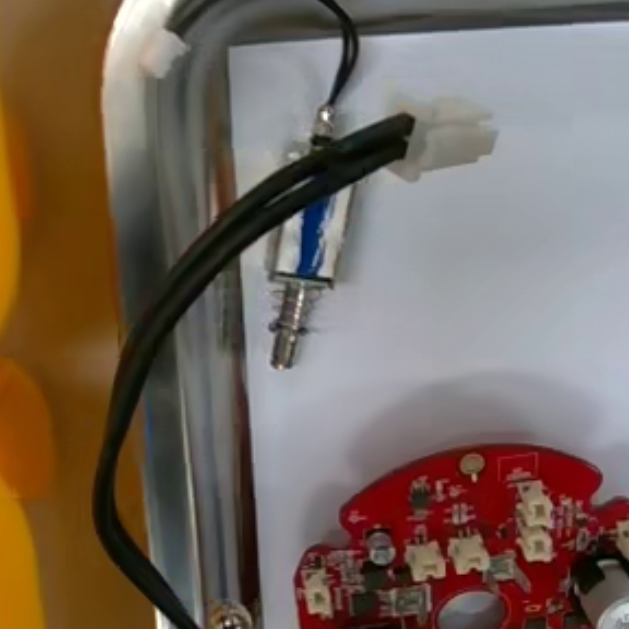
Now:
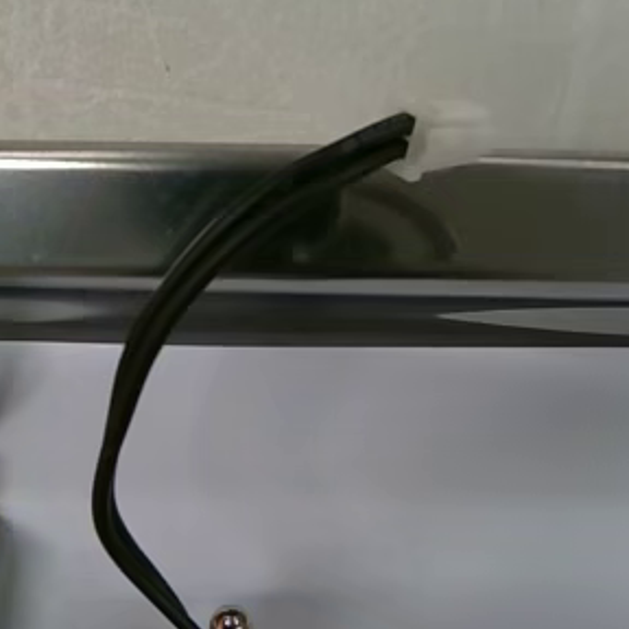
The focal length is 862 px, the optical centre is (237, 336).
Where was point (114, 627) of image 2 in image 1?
[416, 221]
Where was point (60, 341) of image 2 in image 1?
[388, 35]
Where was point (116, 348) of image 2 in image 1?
[420, 37]
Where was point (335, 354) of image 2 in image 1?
[543, 33]
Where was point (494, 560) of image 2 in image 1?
out of view
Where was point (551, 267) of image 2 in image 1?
out of view
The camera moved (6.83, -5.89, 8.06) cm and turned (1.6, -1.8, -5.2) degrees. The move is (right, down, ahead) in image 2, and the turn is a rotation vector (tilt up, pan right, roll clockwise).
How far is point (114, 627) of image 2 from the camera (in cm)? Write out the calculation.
Same point in image 1: (416, 221)
Lens distortion: small
With the camera's turn undone = (416, 221) rotated by (-1.6, 1.8, 5.2) degrees = (452, 263)
Shift in y = 263 - 627 = -364 px
Pixels from centre = 263 - 336 = -73 px
Depth = (focal length * move down - pixels from centre * move ahead) / shift = (862 * (-5.89) - (-73) * 8.06) / (-364) = (-5077.18 - (-588.38)) / (-364) = -4488.8 / (-364) = 12.3 cm
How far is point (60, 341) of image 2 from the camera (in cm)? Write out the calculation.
Same point in image 1: (388, 35)
Lens distortion: small
With the camera's turn undone = (388, 35) rotated by (-1.6, 1.8, 5.2) degrees = (440, 76)
Shift in x = 440 - 60 = 380 px
Pixels from centre = 440 - 237 = 203 px
Depth = (focal length * move right - pixels from centre * move ahead) / shift = (862 * 6.83 - 203 * 8.06) / 380 = (5887.46 - 1636.18) / 380 = 4251.28 / 380 = 11.2 cm
